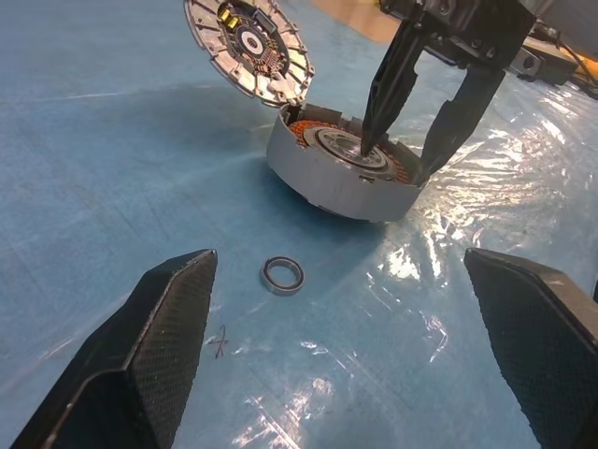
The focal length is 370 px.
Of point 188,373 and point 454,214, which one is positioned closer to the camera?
point 188,373

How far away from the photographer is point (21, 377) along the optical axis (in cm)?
11.8

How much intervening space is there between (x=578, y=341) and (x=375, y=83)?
0.158m

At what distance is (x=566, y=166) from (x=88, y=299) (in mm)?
475

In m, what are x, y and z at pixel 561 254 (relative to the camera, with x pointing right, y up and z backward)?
(0.197, -0.021, -0.275)

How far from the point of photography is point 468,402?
161 mm

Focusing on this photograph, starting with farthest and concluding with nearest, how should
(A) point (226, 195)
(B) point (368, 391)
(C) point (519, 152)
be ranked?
(C) point (519, 152), (A) point (226, 195), (B) point (368, 391)

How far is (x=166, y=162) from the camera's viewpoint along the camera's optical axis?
208 mm

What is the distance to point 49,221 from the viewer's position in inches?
6.27

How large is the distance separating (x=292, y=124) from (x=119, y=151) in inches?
3.92

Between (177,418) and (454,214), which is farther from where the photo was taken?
(454,214)

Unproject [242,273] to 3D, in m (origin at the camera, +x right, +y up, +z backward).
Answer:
(-0.027, -0.022, -0.172)

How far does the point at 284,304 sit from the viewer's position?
16.8cm

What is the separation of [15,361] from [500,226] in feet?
0.964

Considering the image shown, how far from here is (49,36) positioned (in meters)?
0.267

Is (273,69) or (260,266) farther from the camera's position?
(273,69)

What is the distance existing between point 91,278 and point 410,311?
0.149 metres

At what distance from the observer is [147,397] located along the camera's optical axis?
0.062m

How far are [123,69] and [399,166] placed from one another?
0.686 feet

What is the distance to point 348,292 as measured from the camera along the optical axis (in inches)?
7.29

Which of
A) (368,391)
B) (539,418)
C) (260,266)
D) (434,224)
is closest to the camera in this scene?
(539,418)

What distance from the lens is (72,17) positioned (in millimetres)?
298

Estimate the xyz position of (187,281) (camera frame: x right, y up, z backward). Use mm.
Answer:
(-25, -12, -82)
